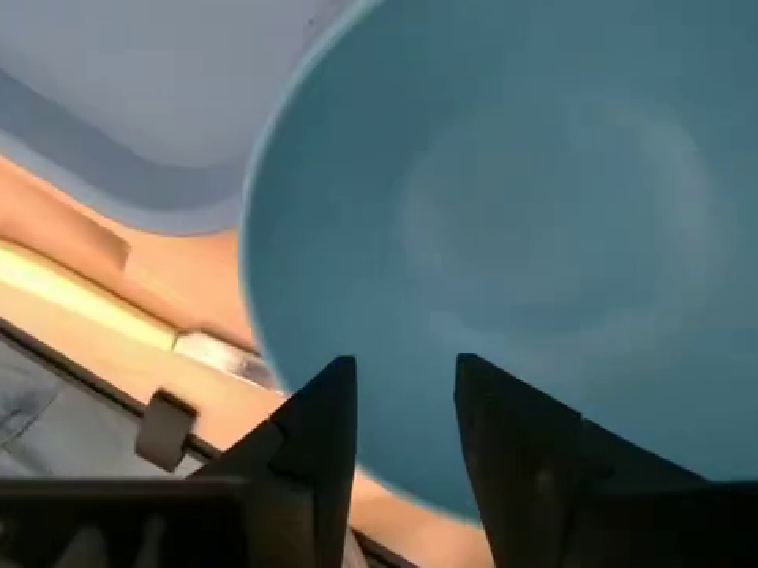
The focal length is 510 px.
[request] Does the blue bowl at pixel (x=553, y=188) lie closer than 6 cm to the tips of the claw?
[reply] no
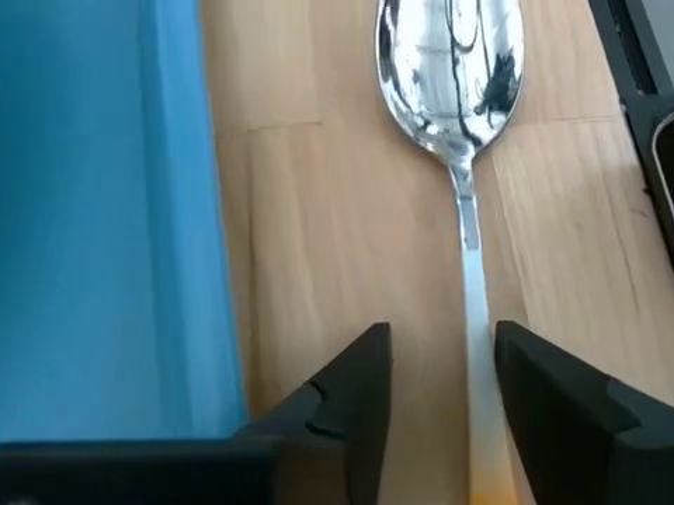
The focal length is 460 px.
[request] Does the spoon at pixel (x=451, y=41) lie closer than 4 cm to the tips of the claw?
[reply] no
